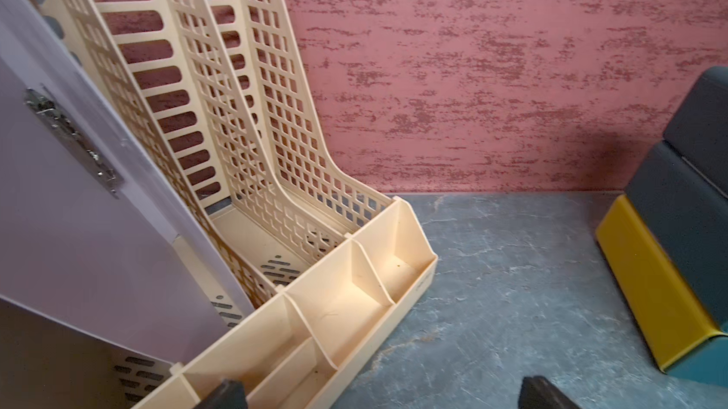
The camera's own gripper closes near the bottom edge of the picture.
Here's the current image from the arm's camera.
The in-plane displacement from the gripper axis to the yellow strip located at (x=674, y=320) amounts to 29.1 centimeters to the right and 11.8 centimeters down.
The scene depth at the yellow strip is 28.7 centimeters.
